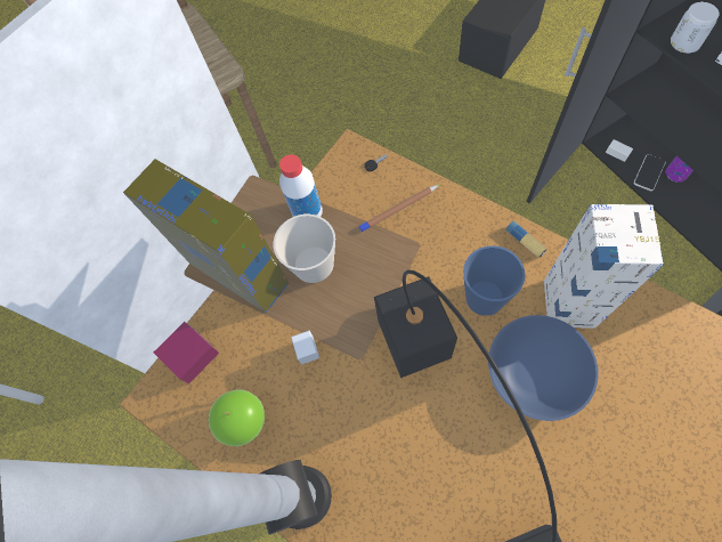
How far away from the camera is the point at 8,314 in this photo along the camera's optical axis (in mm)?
1815

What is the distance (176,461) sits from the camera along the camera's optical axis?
5.118 ft

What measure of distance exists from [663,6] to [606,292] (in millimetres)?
1244

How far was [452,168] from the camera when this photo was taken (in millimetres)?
1900

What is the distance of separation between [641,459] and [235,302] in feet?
1.936

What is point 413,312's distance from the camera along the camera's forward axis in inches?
24.56

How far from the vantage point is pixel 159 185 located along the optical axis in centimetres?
62.0

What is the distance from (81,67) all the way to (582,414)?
0.903 metres

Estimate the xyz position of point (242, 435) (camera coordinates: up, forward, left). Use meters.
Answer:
(-0.205, 0.642, 0.148)

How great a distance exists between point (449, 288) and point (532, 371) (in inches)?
6.41

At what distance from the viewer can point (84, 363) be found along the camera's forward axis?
171.5 cm

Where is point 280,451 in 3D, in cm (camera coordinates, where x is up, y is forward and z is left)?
(-23.9, 68.2, 10.7)

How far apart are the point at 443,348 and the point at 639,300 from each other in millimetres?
308

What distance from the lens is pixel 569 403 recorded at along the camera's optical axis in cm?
65.2

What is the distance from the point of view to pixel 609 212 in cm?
54.4

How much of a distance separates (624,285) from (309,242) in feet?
1.432

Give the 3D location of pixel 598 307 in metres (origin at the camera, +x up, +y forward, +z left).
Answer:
(-0.046, 0.636, -0.298)

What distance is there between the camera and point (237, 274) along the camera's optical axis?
63.5 cm
